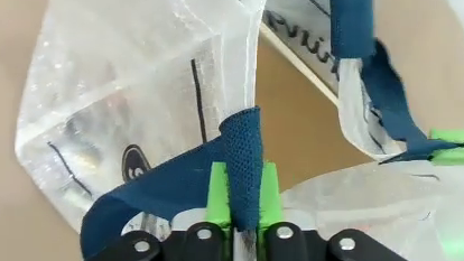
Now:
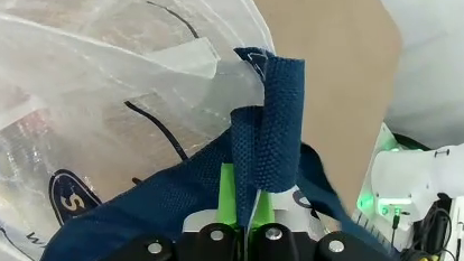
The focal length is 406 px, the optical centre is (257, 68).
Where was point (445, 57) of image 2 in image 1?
out of view
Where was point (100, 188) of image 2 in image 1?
hidden
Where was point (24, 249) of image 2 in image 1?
hidden
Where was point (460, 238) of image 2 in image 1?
out of view
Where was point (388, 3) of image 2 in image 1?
out of view
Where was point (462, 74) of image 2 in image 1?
out of view
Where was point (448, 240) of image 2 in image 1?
out of view
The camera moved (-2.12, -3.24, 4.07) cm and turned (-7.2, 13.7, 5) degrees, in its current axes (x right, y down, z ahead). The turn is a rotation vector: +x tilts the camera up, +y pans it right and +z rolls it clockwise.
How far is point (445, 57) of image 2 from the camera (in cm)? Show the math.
In image 1: out of view, so can't triangulate
Depth by eye ≈ 138.1 cm
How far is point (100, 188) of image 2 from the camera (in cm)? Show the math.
In image 1: hidden, so can't triangulate
Depth by eye ≈ 32.1 cm
